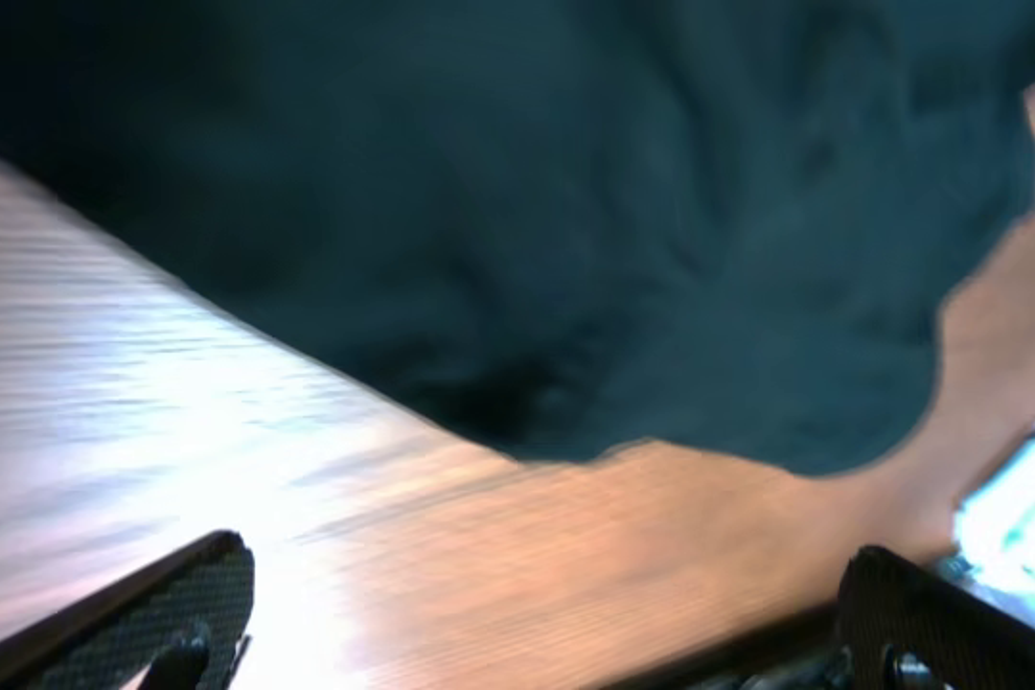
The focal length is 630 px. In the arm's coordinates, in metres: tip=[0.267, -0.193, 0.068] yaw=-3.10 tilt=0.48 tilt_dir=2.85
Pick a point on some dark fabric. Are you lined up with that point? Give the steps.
Dark fabric: pixel (614, 219)
Going straight down, the gripper lands at: (409, 321)
Gap right in the picture ≈ 0.057 m
Gap up in the picture ≈ 0.017 m
Picture right, in the arm's axes = (cos(yaw), sin(yaw)) = (cos(-3.10), sin(-3.10)) = (-0.999, -0.042)
Picture up, in the arm's axes = (-sin(yaw), cos(yaw)) = (0.042, -0.999)
Move = gap right × picture right + gap up × picture up = 0.057 × (-0.999, -0.042) + 0.017 × (0.042, -0.999) = (-0.056, -0.019) m
Target = tip + move = (0.267, -0.193) + (-0.056, -0.019) = (0.211, -0.212) m
Length of the move = √((-0.056)² + (-0.019)²) = 0.059 m
Lined up (within 0.02 m)? 0.059 ≥ 0.02, so no
